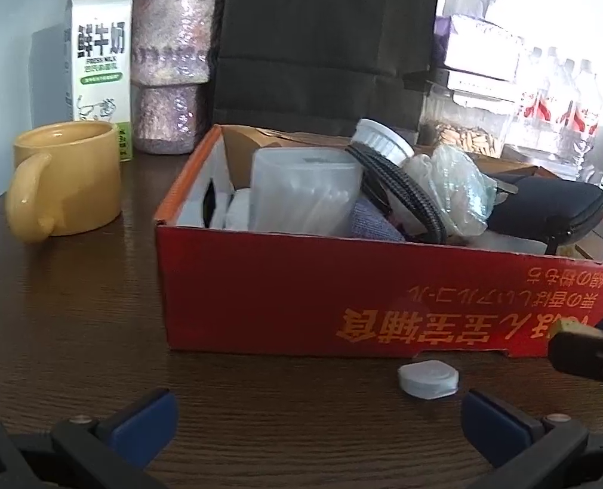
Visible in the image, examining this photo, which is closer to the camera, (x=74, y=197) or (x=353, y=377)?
(x=353, y=377)

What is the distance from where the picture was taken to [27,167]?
27.3 centimetres

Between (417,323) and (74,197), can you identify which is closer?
(417,323)

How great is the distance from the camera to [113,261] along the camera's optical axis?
11.85 inches

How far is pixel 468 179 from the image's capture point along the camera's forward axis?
0.261 metres

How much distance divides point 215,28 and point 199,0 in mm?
45

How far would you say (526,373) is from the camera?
22.4 cm

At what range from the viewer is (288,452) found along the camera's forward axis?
0.170 meters

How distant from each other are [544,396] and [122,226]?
332 millimetres

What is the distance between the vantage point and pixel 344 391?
0.674 ft

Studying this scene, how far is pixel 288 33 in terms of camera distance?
1.624 feet

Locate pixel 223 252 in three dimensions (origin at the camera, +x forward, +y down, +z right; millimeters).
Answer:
(192, 3, -34)

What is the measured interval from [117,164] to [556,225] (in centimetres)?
33.3

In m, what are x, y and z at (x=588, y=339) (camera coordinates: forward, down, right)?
(0.160, 0.039, 0.124)

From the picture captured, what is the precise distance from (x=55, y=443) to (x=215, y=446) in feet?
0.338

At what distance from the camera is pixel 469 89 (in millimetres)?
472

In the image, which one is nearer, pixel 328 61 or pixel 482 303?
pixel 482 303
